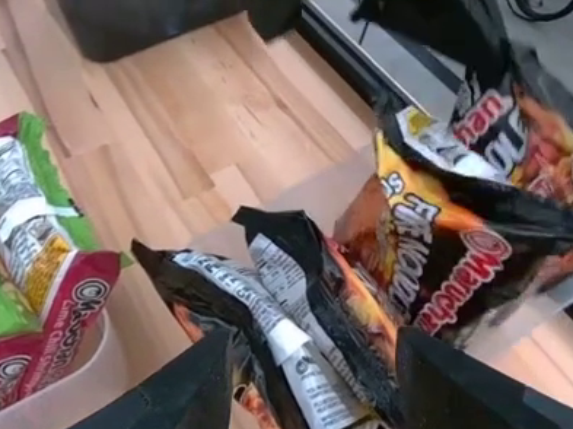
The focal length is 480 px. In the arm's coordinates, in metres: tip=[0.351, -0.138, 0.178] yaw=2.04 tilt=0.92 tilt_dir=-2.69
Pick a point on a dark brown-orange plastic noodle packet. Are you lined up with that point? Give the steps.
Dark brown-orange plastic noodle packet: at (293, 393)
Spot straight below the gripper: (304, 418)
Offset right in the image: about -0.004 m
Offset up in the image: about 0.009 m
Image right, in the arm's axes = (cos(yaw), sin(yaw)) = (cos(2.04), sin(2.04)) = (-0.452, 0.892)
Image up, in the arm's axes = (-sin(yaw), cos(yaw)) = (-0.892, -0.452)
Move = offset right * image right + offset up * image up = -0.004 * (-0.452, 0.892) + 0.009 * (-0.892, -0.452) = (-0.006, -0.008) m
New position = tip + move = (0.351, -0.138) + (-0.006, -0.008) = (0.345, -0.146) m
Length of the move = sqrt((-0.006)^2 + (-0.008)^2) = 0.010 m
Lined up (within 0.02 m)? 0.010 < 0.02, so yes
